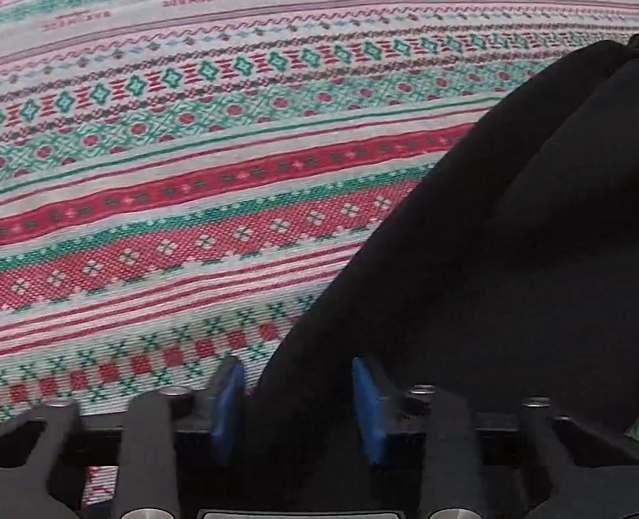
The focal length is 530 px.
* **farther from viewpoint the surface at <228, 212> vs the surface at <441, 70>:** The surface at <441, 70>
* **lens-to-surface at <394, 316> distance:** 6.2 inches
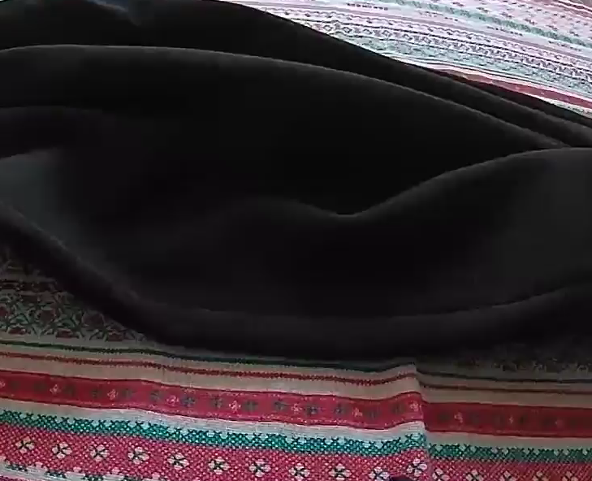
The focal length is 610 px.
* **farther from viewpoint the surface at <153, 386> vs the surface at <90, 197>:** The surface at <90, 197>
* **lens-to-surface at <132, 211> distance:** 11.3 inches
